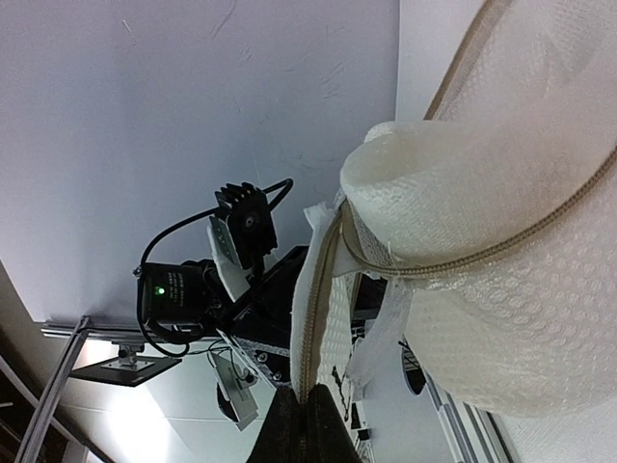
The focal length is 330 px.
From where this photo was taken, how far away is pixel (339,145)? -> 57.2 centimeters.
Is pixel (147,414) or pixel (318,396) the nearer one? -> Pixel (318,396).
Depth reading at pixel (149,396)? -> 145.9 centimeters.
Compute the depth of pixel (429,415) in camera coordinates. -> 39.5 centimeters.
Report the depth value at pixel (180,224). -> 58.2 centimeters.
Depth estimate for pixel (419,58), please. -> 40.3 centimeters.
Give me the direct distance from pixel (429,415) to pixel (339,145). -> 46.2 centimeters.
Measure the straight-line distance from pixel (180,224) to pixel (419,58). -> 48.5 centimeters.
